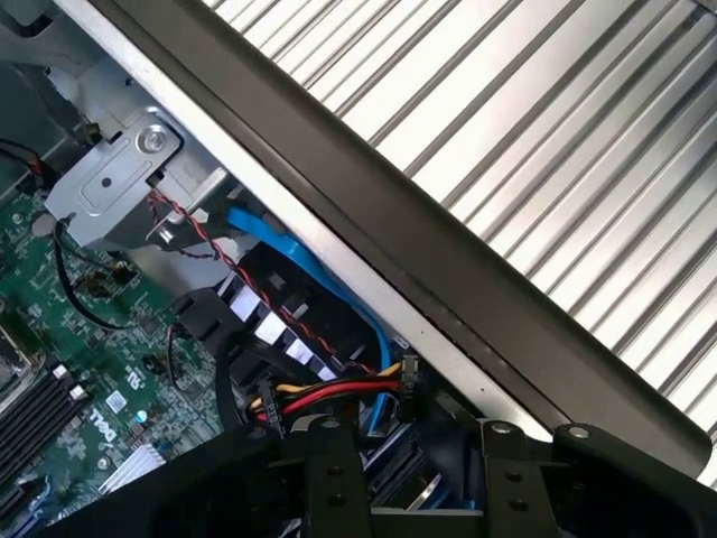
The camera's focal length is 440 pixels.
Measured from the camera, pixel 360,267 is 16.6 cm away.
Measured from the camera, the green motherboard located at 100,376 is 32.6 cm away.
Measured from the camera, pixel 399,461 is 17.0 cm away.
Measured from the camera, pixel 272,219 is 18.1 cm away.
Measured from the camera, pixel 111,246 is 26.9 cm away.
